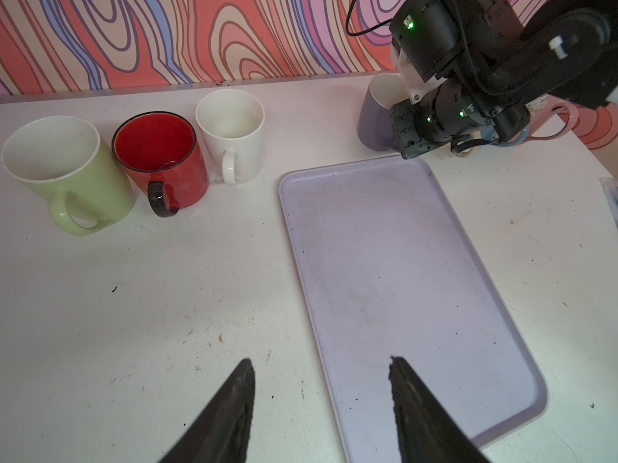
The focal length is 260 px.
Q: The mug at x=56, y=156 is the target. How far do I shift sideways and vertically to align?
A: The horizontal and vertical correction to target the mug at x=56, y=156 is 0.300 m to the left and 0.023 m up.
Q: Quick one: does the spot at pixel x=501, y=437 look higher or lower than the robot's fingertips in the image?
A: The spot at pixel x=501, y=437 is lower in the image.
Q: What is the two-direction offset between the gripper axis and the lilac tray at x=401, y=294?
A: The sideways and vertical offset from the gripper's axis to the lilac tray at x=401, y=294 is 0.112 m to the right and 0.150 m down.
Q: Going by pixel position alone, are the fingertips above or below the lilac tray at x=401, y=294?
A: In the camera image, the fingertips are below the lilac tray at x=401, y=294.
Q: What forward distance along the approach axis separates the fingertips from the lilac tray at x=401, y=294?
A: The approach depth from the fingertips to the lilac tray at x=401, y=294 is about 0.217 m.
